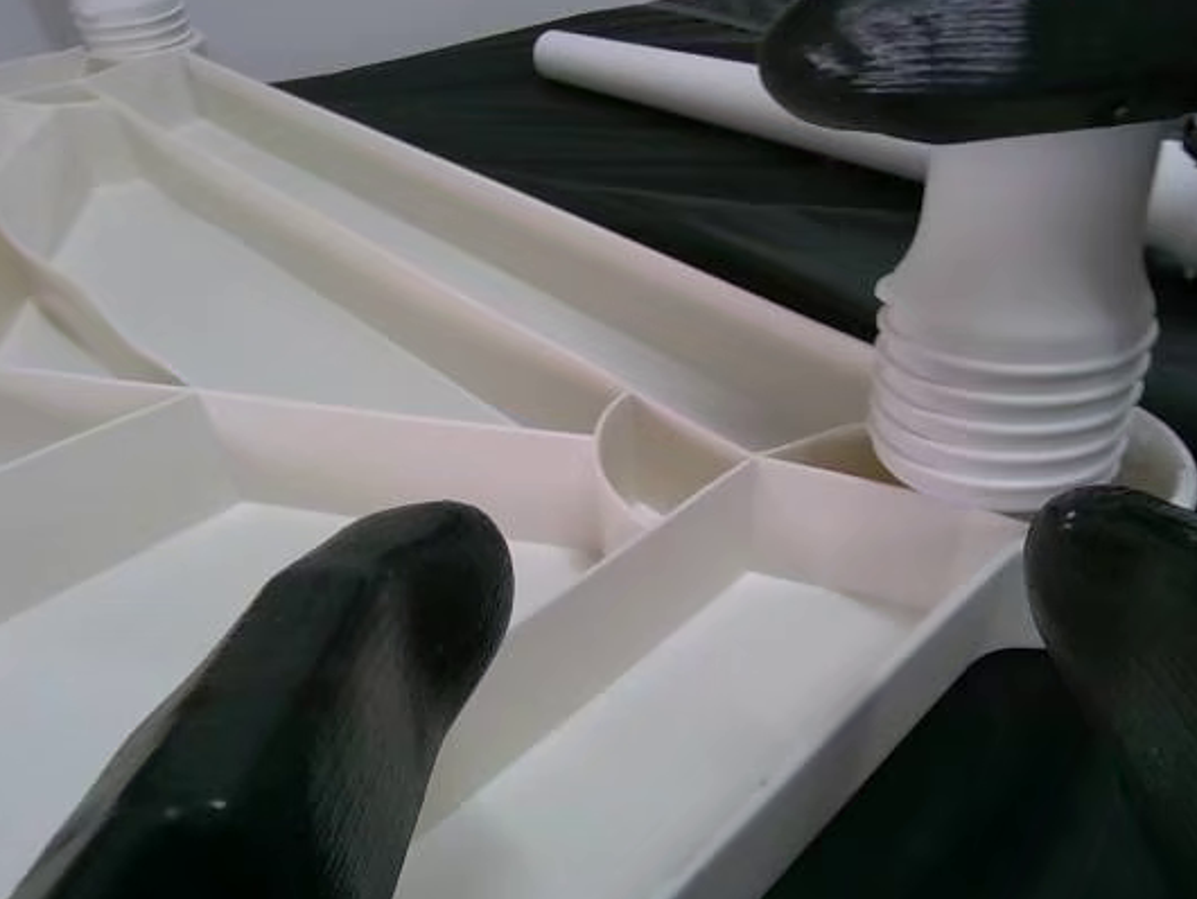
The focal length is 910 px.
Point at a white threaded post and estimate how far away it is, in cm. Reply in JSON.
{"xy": [1026, 308], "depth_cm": 15.8}
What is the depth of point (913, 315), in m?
0.169
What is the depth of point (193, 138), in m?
0.410
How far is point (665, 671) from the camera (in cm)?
17.5
